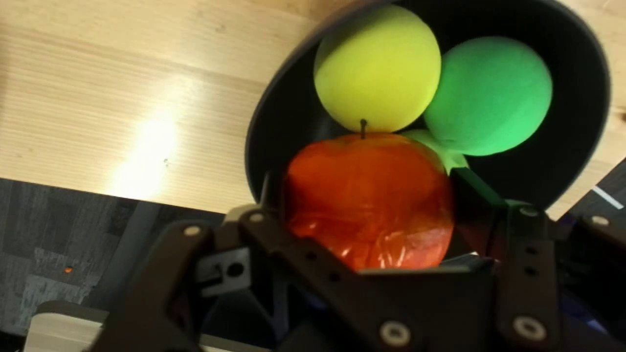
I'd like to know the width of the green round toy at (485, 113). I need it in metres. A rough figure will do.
0.05 m or so.
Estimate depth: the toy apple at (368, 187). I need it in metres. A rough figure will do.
About 0.14 m from the camera.
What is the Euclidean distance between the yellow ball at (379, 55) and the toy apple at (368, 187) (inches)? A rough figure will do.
Approximately 2 in.
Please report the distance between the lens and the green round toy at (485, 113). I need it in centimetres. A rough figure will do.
Estimated at 17 cm.
